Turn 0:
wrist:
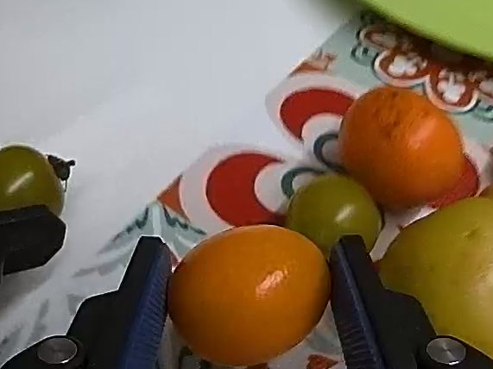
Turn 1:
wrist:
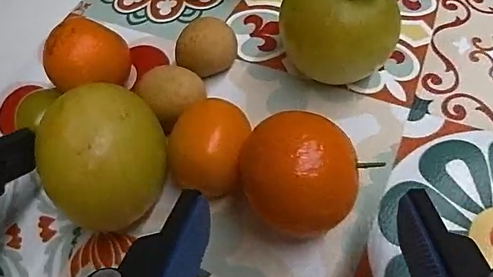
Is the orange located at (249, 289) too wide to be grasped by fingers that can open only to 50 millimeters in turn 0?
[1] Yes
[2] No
[2] No
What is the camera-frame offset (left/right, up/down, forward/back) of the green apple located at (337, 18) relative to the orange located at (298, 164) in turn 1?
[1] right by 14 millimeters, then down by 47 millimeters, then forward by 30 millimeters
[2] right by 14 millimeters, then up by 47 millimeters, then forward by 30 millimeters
[2] right by 14 millimeters, then up by 47 millimeters, then forward by 30 millimeters
